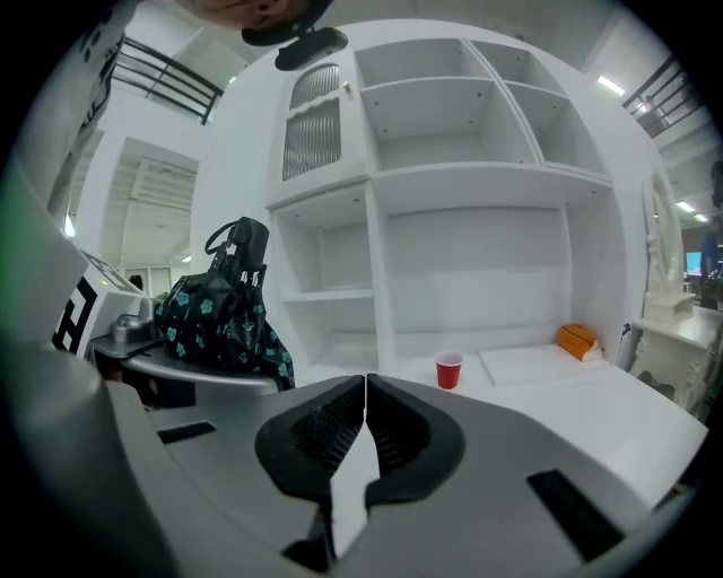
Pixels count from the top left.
Q1. Is the point at 325,250 nearer the camera than the red cup located at 450,369, or is it the reverse?
A1. red cup located at 450,369

Q2. What's the distance from my viewpoint to the point at 254,193 in inches? No need to be exact. Digits only.
A2. 28

Q3. Give the depth of the point at 346,340 relative to the camera. Use inches. No need to be exact. Digits only.
A3. 27

Q4. If I'm looking through this camera, how far away is the point at 471,360 in inches? No need to be exact. Digits only.
A4. 19

